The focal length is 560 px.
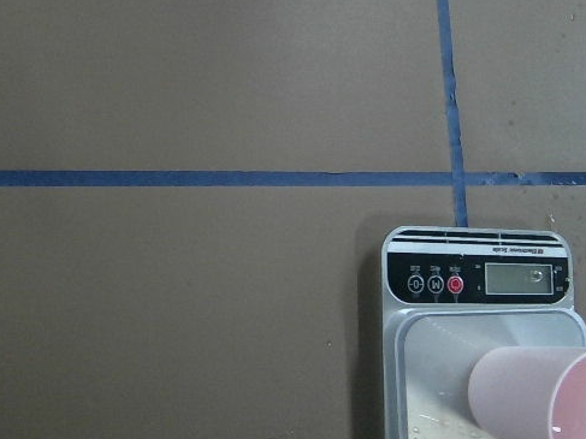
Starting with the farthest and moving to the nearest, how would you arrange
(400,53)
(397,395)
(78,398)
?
(400,53), (397,395), (78,398)

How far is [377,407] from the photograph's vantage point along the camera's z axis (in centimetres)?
38.7

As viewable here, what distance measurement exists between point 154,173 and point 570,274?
30.2cm

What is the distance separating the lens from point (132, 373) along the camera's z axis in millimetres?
342

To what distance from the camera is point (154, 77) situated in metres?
0.36

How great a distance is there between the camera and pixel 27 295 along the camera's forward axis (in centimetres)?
32.8

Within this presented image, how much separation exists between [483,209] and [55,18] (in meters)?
0.32

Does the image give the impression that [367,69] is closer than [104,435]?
No

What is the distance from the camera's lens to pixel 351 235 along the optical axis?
1.282 feet

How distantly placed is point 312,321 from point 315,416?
0.201 ft

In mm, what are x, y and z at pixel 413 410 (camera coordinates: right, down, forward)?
(74, 118, 357)

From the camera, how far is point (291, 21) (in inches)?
15.34

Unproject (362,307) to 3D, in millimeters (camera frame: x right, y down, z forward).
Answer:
(47, 60, 389)

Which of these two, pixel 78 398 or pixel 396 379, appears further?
pixel 396 379

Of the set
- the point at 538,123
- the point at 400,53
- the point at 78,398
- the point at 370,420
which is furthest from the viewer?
the point at 538,123

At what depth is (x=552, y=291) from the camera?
0.41m

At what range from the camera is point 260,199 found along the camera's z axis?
0.37 m

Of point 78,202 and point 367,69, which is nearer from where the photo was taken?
point 78,202

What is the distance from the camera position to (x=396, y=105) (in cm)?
40.8

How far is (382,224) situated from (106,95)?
0.20 meters

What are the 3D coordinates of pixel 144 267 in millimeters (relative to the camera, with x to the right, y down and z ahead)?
(-93, 30, 349)

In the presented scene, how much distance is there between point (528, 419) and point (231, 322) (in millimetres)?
176

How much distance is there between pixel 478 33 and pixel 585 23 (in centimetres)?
10.1
